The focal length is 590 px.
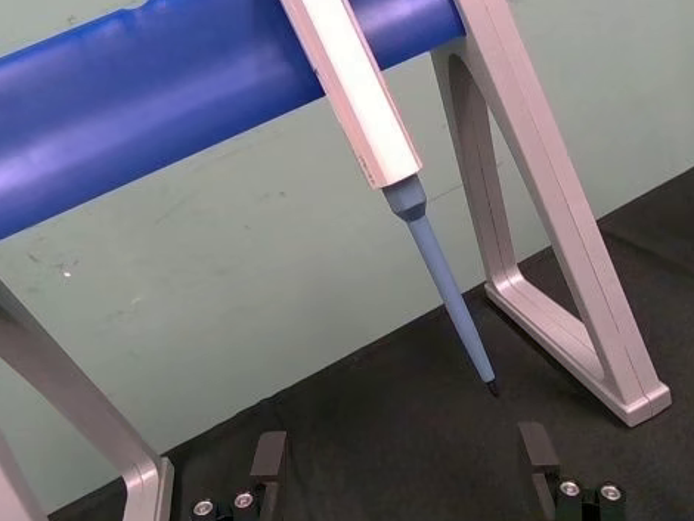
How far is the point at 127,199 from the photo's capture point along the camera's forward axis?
2.156 feet

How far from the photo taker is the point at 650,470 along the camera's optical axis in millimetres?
257

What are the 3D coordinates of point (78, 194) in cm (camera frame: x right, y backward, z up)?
(-11.2, -25.1, 2.8)

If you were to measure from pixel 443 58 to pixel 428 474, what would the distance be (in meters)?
0.22

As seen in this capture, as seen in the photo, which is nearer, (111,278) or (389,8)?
(389,8)

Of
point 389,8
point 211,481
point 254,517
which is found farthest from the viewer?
point 211,481

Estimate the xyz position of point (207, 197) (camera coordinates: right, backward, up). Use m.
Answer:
(-0.158, -0.676, 0.073)

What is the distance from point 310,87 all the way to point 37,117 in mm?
112

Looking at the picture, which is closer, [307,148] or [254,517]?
[254,517]

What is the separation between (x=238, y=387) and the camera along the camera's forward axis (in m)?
0.77

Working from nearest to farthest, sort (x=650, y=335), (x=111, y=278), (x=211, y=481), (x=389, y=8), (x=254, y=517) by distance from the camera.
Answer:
(x=254, y=517)
(x=389, y=8)
(x=650, y=335)
(x=211, y=481)
(x=111, y=278)

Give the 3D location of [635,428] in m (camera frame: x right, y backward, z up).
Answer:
(0.140, -0.279, -0.082)

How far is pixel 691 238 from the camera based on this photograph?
0.38 metres

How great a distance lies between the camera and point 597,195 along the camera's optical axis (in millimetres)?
797

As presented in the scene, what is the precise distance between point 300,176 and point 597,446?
0.49 m

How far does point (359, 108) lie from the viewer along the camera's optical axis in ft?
0.71

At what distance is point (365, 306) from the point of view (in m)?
0.76

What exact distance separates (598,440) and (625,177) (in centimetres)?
61.5

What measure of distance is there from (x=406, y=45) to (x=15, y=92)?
16.4 cm

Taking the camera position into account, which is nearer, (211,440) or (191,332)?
(211,440)

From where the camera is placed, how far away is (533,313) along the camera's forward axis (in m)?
0.37

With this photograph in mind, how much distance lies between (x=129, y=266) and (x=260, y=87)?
0.49 meters

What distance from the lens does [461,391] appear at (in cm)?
36.0
